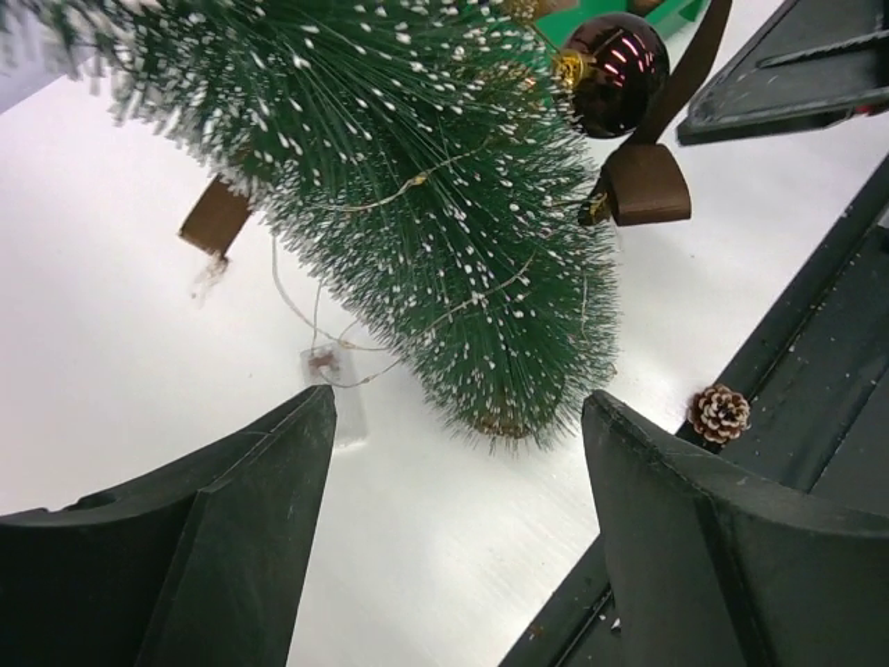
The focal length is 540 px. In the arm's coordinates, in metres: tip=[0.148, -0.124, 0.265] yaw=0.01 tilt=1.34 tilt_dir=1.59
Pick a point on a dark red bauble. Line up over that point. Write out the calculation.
Dark red bauble: at (613, 63)
Going straight down, the gripper lands at: (482, 529)
Offset right in the picture: about 0.050 m
Offset up in the picture: about 0.098 m
Picture right, in the arm's axes = (cos(yaw), sin(yaw)) = (cos(0.01), sin(0.01)) = (1.000, 0.010)
Picture up, in the arm's axes = (-sin(yaw), cos(yaw)) = (-0.010, 1.000)
Move = offset right * picture right + offset up * picture up = 0.050 * (1.000, 0.010) + 0.098 * (-0.010, 1.000) = (0.049, 0.099) m
Target = tip + move = (0.148, -0.124) + (0.049, 0.099) = (0.197, -0.025) m
Distance to move = sqrt(0.049^2 + 0.099^2) = 0.110 m
Already lined up (within 0.02 m)? 0.110 >= 0.02, so no
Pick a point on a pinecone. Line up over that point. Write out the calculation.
Pinecone: at (717, 416)
Going straight down, the gripper lands at: (482, 529)
Offset right in the picture: about 0.168 m
Offset up in the picture: about 0.072 m
Picture right, in the arm's axes = (cos(yaw), sin(yaw)) = (cos(0.01), sin(0.01)) = (1.000, 0.010)
Picture up, in the arm's axes = (-sin(yaw), cos(yaw)) = (-0.010, 1.000)
Move = offset right * picture right + offset up * picture up = 0.168 * (1.000, 0.010) + 0.072 * (-0.010, 1.000) = (0.167, 0.074) m
Target = tip + move = (0.148, -0.124) + (0.167, 0.074) = (0.315, -0.050) m
Distance to move = sqrt(0.167^2 + 0.074^2) = 0.183 m
Already lined up (within 0.02 m)? 0.183 >= 0.02, so no
